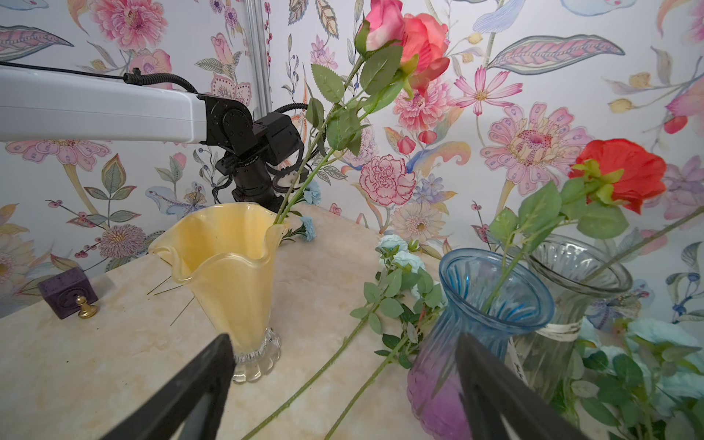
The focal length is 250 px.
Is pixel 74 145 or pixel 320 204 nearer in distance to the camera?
pixel 74 145

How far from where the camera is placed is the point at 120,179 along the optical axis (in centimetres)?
57.5

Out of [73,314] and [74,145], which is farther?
[74,145]

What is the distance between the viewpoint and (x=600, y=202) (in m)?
0.28

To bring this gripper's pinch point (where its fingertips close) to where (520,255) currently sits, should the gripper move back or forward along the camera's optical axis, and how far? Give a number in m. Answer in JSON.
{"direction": "forward", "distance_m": 0.169}

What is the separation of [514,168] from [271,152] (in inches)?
17.41

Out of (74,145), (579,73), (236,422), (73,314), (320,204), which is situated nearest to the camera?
(236,422)

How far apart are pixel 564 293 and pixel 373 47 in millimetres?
322

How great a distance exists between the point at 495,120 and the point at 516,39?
11.8cm

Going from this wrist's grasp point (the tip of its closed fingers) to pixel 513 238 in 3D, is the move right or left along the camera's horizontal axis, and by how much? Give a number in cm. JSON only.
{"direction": "right", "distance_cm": 19.0}

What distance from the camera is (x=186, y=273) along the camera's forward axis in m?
0.25

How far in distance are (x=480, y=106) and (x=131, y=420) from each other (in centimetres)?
55.4

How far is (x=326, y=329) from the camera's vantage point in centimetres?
45.0

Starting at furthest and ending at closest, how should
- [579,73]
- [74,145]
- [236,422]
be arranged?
1. [74,145]
2. [579,73]
3. [236,422]

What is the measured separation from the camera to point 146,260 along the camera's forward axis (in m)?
0.59

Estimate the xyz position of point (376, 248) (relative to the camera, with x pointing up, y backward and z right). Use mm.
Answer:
(-84, -598, 80)

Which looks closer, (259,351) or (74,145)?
(259,351)

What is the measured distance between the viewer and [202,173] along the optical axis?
2.343 ft

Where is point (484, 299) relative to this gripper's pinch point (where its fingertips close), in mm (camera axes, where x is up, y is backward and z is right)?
(-42, -180, 157)

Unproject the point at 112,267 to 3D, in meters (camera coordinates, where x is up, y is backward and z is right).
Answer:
(-0.131, -0.609, -0.574)

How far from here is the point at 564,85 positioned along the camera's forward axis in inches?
15.18

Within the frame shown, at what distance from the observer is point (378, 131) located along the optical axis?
0.60 m

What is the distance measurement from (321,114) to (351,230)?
1.512 ft

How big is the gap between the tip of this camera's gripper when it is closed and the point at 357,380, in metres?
0.34

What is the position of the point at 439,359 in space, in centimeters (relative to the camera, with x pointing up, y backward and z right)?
(-16.2, -28.7, 11.2)

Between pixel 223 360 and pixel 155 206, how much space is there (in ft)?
2.35

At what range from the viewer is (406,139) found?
0.57 metres
